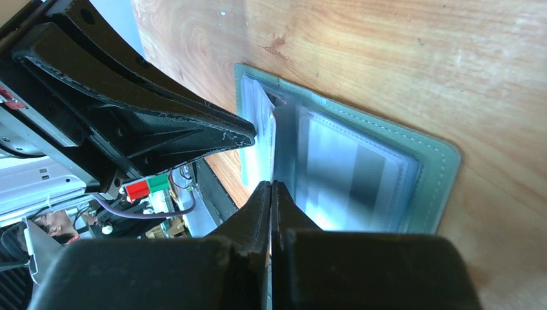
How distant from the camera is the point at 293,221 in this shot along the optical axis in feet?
0.290

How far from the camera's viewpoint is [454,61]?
3.02 inches

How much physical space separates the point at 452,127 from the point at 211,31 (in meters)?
0.207

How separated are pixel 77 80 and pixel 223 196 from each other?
0.264 metres

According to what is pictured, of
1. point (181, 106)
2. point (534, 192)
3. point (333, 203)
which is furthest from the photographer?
point (181, 106)

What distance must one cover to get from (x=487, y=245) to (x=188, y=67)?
1.084 ft

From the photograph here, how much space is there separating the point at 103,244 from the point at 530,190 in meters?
0.095

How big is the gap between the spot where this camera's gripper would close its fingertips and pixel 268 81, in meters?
0.065

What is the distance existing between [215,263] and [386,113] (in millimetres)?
90

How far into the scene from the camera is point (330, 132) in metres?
0.126

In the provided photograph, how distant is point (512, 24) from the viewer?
0.064m

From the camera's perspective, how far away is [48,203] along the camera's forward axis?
72.3 centimetres

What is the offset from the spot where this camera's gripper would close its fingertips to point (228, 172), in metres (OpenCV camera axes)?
(-0.043, 0.004, 0.172)

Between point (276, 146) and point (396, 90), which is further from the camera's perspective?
point (276, 146)

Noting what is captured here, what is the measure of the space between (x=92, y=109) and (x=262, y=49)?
100 mm

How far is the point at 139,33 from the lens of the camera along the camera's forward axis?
62.1 centimetres

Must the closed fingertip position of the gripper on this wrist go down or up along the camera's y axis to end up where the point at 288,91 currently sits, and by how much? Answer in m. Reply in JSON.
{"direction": "up", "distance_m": 0.052}

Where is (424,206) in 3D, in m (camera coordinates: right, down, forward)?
(0.054, 0.019, 0.097)

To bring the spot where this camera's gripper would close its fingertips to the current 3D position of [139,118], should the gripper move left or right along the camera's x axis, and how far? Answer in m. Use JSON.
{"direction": "left", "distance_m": 0.071}

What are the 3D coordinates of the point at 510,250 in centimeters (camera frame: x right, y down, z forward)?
(6.9, 2.8, 7.9)

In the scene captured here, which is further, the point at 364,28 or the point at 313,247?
the point at 364,28

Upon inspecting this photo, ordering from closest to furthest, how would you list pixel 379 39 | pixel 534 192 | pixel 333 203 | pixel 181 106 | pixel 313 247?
pixel 313 247 → pixel 534 192 → pixel 379 39 → pixel 333 203 → pixel 181 106

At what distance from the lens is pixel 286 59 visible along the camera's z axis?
0.487 ft

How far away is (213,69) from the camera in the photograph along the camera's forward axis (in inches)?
10.07

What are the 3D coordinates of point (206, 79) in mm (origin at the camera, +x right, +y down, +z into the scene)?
(-67, -77, 287)

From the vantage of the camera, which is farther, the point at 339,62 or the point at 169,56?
the point at 169,56

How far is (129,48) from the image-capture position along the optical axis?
6.11 inches
